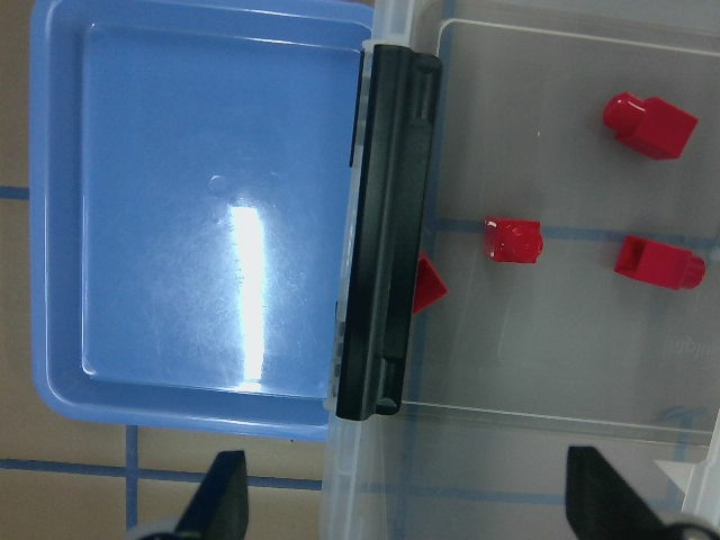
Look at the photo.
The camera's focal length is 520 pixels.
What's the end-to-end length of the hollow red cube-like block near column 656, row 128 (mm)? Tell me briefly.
Best guess, 63 mm.
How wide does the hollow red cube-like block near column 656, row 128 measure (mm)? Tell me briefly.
About 40 mm, judging by the image.
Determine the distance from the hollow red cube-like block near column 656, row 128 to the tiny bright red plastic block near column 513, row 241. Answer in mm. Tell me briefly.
Around 132 mm.
